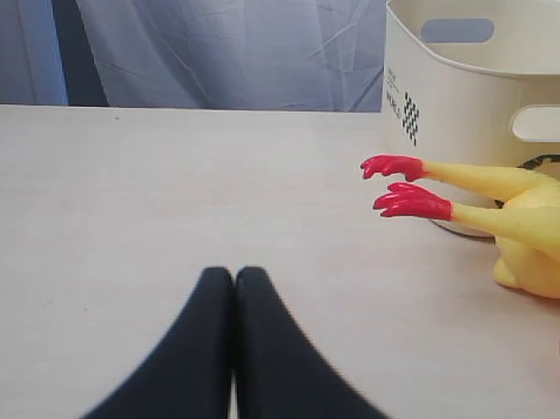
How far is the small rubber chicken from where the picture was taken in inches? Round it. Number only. 14
